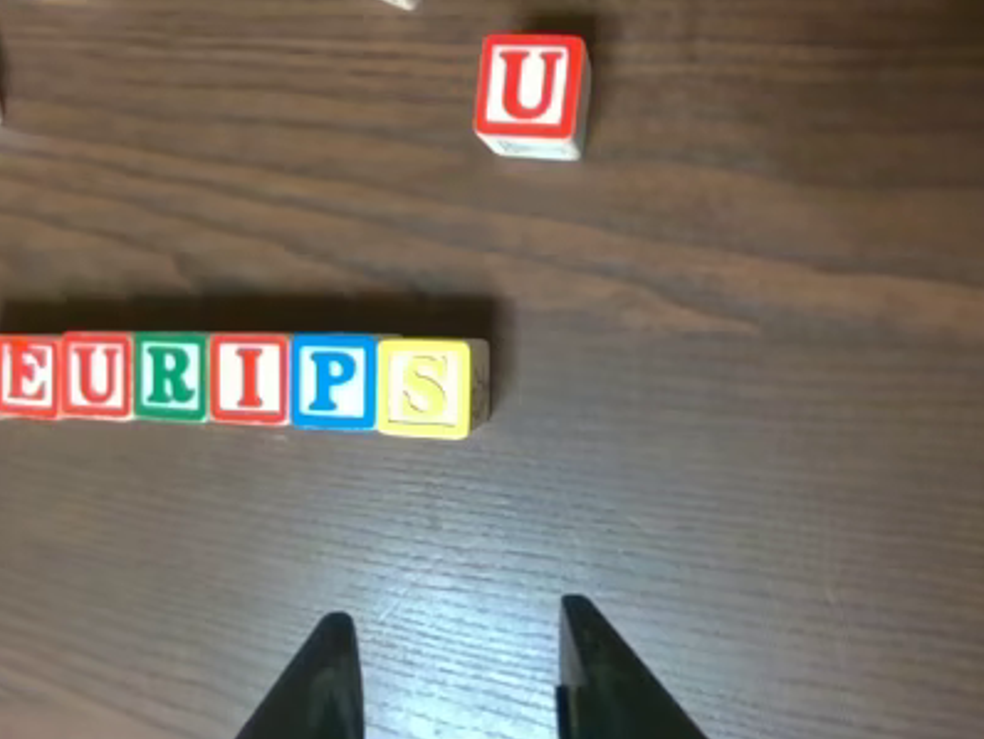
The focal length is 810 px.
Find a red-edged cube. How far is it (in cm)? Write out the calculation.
Position in the image: (248, 396)
Edges: (249, 334), (249, 423)
Span in the image = 423 - 334 = 89 px
Real span ~ 3.0 cm
Distance from the camera = focal length * real span / span in the image = 810 * 3.0 / 89 = 27.3 cm
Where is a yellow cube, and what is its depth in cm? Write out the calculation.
Position in the image: (433, 394)
Edges: (433, 339), (433, 438)
Span in the image = 438 - 339 = 99 px
Real span ~ 3.1 cm
Distance from the camera = focal length * real span / span in the image = 810 * 3.1 / 99 = 25.4 cm
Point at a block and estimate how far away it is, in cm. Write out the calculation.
Position in the image: (532, 87)
Edges: (477, 91), (588, 100)
Span in the image = sqrt((588 - 477)**2 + (100 - 91)**2) = 111 px
Real span ~ 3.3 cm
Distance from the camera = focal length * real span / span in the image = 810 * 3.3 / 111 = 24.1 cm
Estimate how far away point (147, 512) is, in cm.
31.7
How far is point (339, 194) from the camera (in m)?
0.287
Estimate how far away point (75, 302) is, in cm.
32.0
